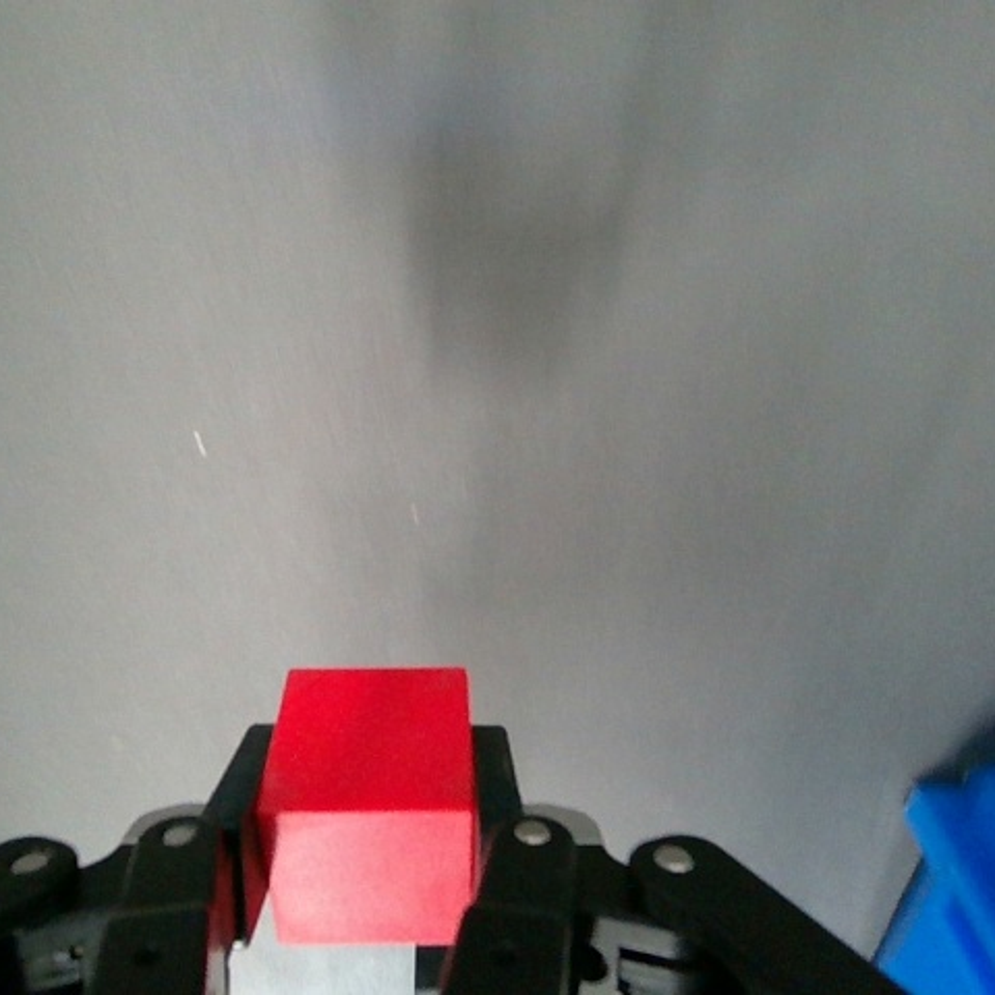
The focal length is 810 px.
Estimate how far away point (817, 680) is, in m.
0.300
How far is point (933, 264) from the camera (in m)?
0.218
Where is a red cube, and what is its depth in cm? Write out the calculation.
Position in the image: (367, 792)
Opposite edges: (365, 671), (369, 943)
Apparent size = sqrt((369 - 365)^2 + (943 - 671)^2) = 272 px
Actual size: about 4.7 cm
Depth = focal length * actual size / apparent size = 810 * 4.7 / 272 = 14.0 cm
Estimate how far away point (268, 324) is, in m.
0.229
